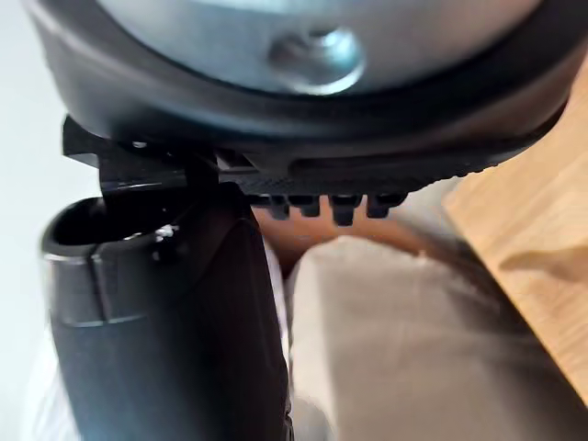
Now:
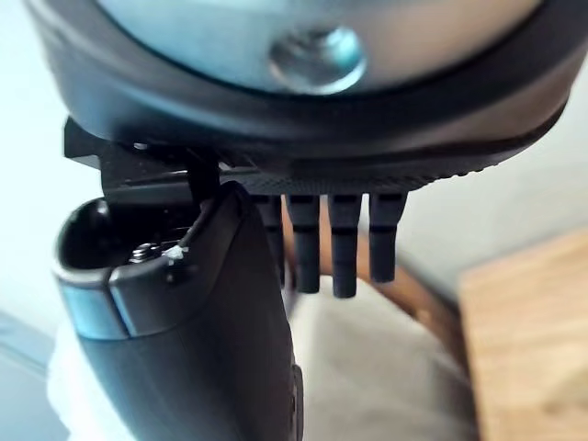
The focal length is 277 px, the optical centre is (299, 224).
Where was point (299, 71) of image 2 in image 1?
moved
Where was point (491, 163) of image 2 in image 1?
on the gripper
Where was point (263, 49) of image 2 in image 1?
moved
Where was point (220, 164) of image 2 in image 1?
on the gripper
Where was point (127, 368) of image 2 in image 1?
moved
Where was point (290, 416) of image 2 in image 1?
on the gripper
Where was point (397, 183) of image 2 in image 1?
on the gripper
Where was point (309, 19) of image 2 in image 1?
moved
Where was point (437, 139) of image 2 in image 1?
on the gripper
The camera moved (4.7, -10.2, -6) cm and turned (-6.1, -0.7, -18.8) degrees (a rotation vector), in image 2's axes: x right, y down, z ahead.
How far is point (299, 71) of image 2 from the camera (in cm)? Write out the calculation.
Match in image 1: it moved, so can't triangulate
Estimated depth ≈ 4.8 cm
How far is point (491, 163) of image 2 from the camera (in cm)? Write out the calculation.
Match in image 1: it moves with the camera, so can't triangulate
Estimated depth ≈ 7.3 cm
